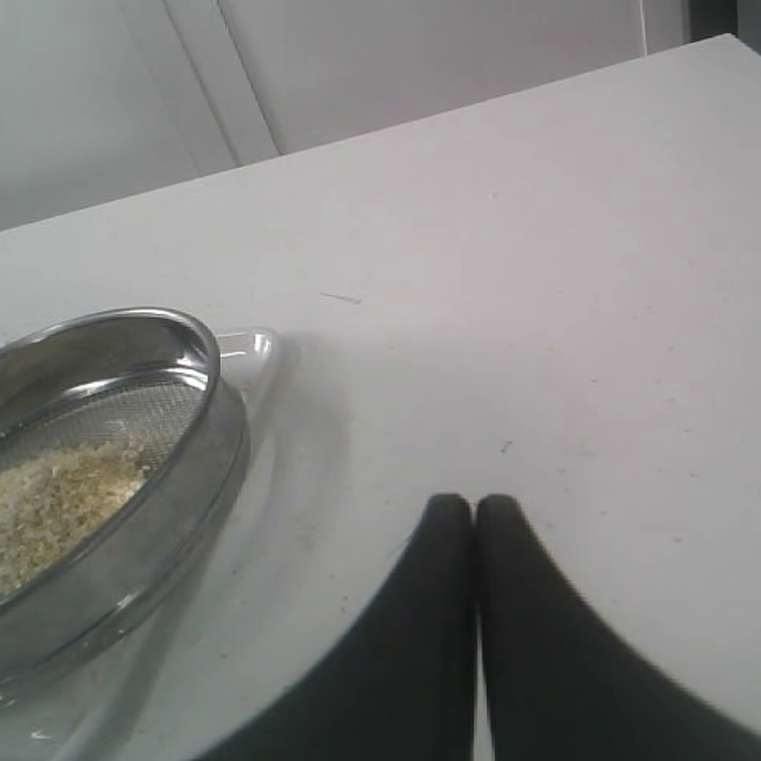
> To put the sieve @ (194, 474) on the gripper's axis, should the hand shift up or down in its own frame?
The gripper should go down.
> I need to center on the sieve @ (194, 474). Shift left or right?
Left, no doubt.
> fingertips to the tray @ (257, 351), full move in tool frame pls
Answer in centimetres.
Move 11.4 centimetres left, 8.5 centimetres down and 32.4 centimetres forward.
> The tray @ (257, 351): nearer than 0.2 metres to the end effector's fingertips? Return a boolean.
false
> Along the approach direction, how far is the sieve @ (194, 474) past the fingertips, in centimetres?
I'd say 18.0 centimetres.
